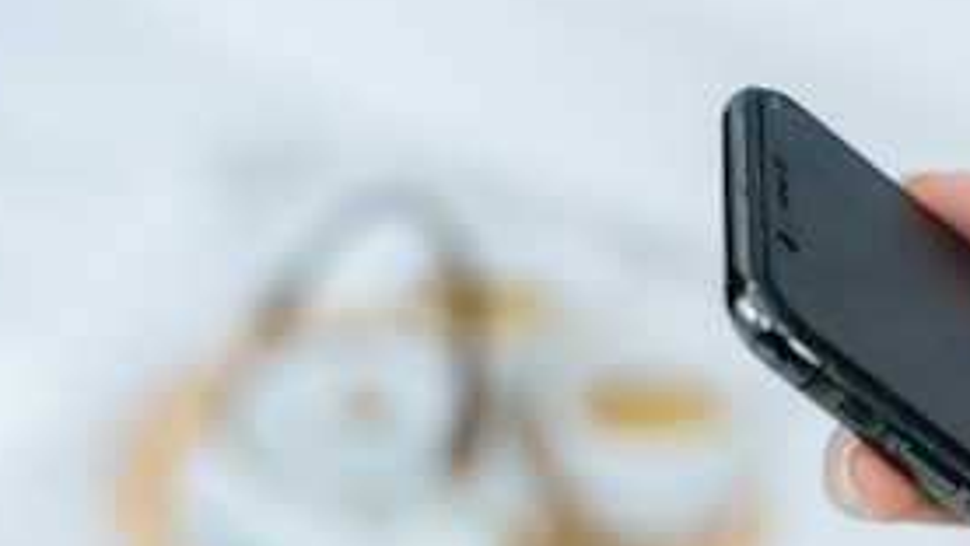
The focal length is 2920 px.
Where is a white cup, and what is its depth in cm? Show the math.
Location: (649, 439)
Endpoints: (593, 341), (702, 537)
Apparent size = √((702 − 593)² + (537 − 341)²) = 224 px
True size ≈ 9.5 cm
Distance from the camera = focal length × true size ÷ apparent size = 2920 × 9.5 ÷ 224 = 123.8 cm
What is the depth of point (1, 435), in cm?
126.5
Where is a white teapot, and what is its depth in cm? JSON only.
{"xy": [358, 456], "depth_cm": 118.5}
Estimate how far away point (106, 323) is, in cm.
130.9
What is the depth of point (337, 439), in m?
1.191
